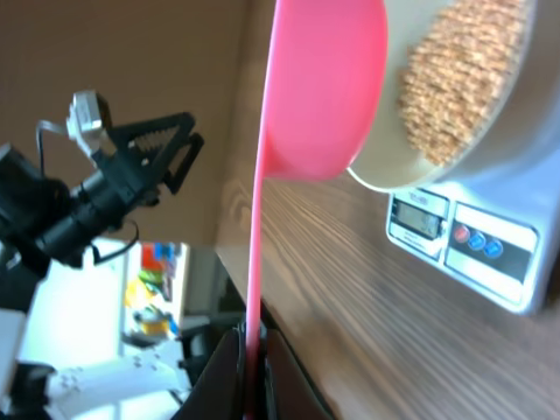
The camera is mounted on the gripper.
> whether the spot at (184, 265) is farther from the viewer than the spot at (82, 39)
Yep
> whether the spot at (44, 393) is farther from the viewer than the spot at (191, 102)
Nope
> whether the spot at (540, 233) is farther from the viewer than the spot at (125, 316)
Nope
> How far does the spot at (200, 93) lie from the point of view of this shot? Answer in a sentence.
From where the picture was taken, the spot at (200, 93) is about 97.0 centimeters away.
> From the spot at (540, 233), how far is the spot at (82, 39)? Answer in a sentence.
From the spot at (540, 233) to the spot at (82, 39) it is 94.4 centimeters.
> Roughly how far is the spot at (125, 316) from the spot at (191, 102) in the actual scene? Answer in a sentence.
A straight line from the spot at (125, 316) to the spot at (191, 102) would be 212.5 centimeters long.
